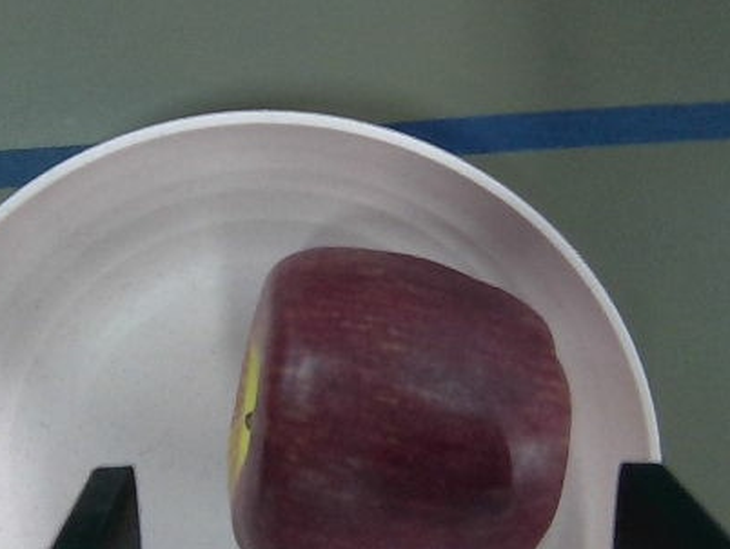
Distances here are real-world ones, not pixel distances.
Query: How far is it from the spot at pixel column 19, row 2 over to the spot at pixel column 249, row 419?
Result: 12.3 centimetres
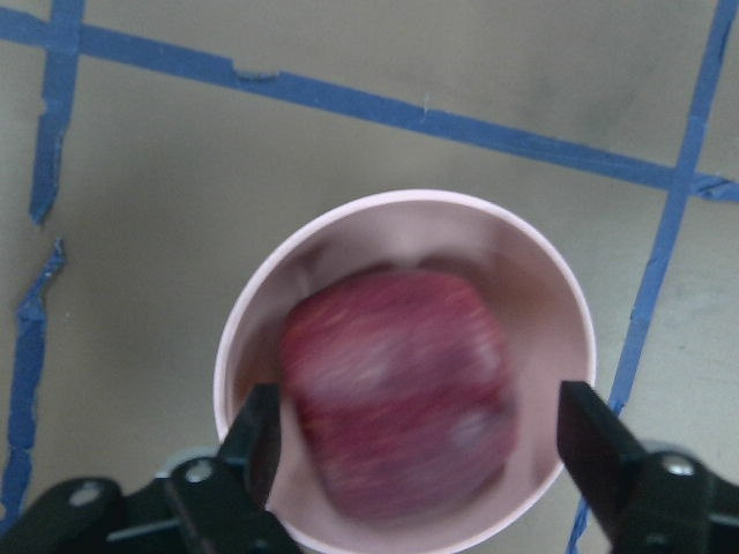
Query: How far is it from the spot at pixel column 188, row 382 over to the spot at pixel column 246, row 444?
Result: 10.4 centimetres
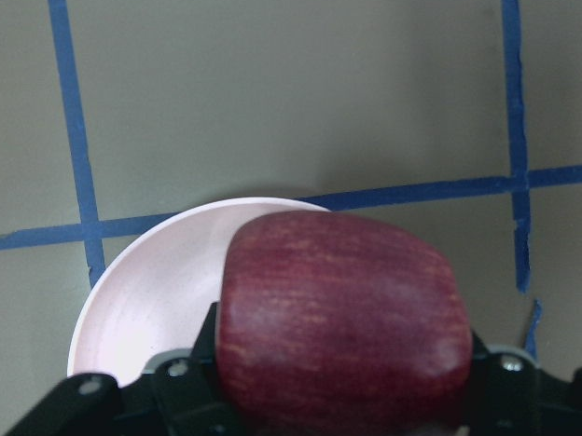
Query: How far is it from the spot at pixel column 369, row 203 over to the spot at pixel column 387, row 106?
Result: 5.3 centimetres
